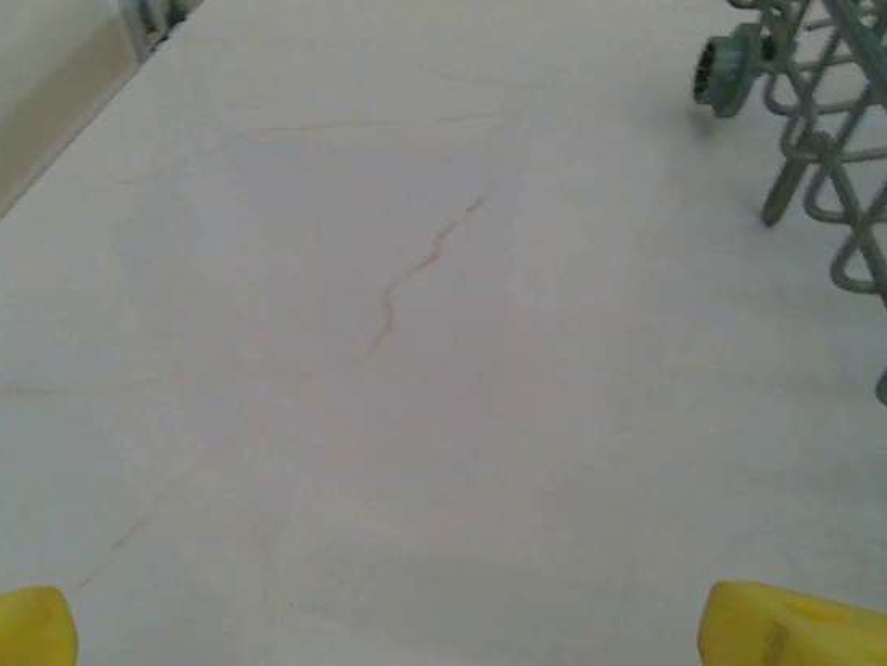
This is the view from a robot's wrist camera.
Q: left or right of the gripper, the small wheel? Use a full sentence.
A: To center on the small wheel, the arm must translate right.
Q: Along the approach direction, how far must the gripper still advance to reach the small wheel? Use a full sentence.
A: Ignoring sideways offset, the small wheel is ahead of the fingertips along the gripper's axis by 22.6 centimetres.
